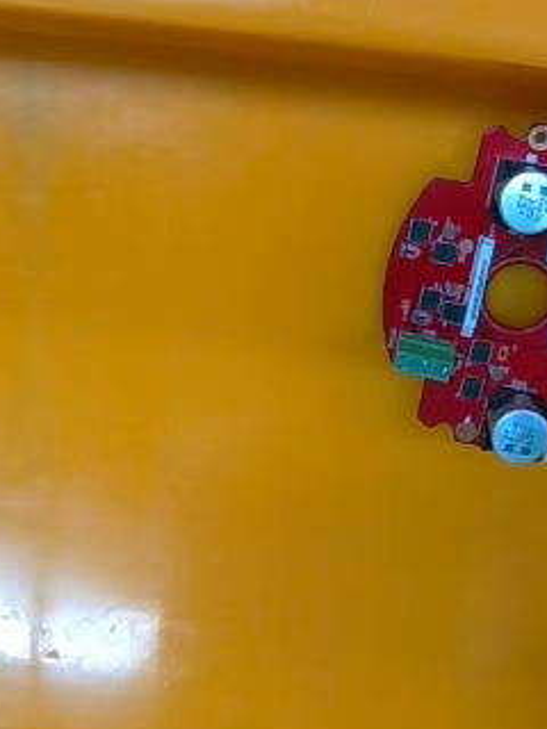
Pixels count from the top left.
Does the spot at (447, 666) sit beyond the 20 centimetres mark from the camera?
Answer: Yes
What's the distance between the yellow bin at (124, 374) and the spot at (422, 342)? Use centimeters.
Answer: About 8.5 centimetres apart.
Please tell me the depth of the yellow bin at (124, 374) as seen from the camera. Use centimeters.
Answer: Around 25.8 centimetres.
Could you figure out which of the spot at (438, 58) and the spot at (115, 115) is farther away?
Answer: The spot at (115, 115), it's more distant.
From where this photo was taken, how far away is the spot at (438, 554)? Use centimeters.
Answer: It's about 28.0 centimetres away.
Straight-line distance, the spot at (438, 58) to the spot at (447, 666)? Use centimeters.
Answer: Just about 20.2 centimetres.
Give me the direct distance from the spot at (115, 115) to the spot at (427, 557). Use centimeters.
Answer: It comes to 16.0 centimetres.
